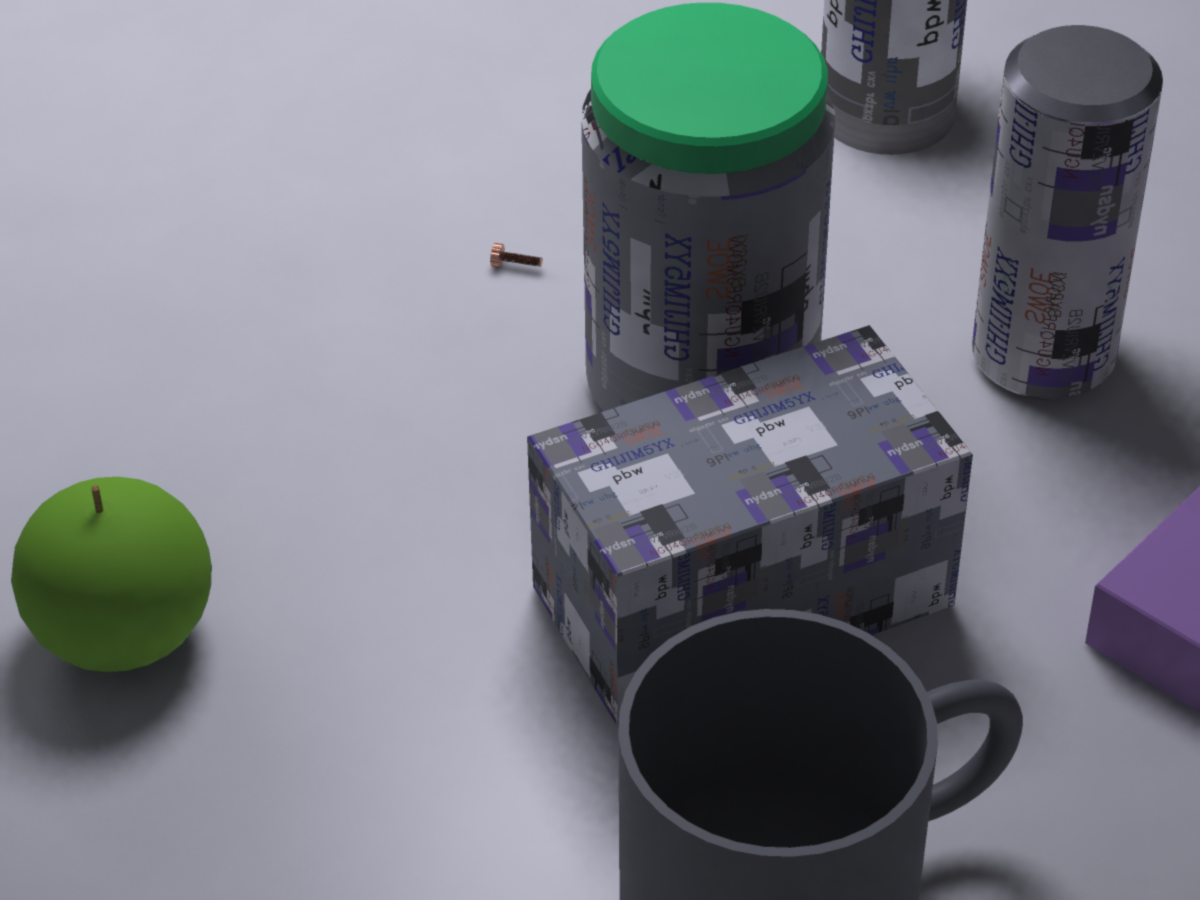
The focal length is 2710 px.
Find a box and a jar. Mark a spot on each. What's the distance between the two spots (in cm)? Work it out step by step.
Box: at (748, 505), depth ≈ 84.9 cm
Jar: at (702, 197), depth ≈ 88.2 cm
Gap in the image plane ≈ 10.0 cm
Depth gap = 88.2 - 84.9 = 3.3 cm
Straight-line distance = sqrt(gap in the image plane^2 + depth gap^2) = sqrt(10.0^2 + 3.3^2) = 10.5 cm
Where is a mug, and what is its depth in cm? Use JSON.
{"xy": [789, 763], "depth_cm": 85.3}
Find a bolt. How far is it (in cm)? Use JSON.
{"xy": [511, 257], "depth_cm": 103.9}
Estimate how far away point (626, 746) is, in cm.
77.1
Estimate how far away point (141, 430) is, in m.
0.981
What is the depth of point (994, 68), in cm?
113.1
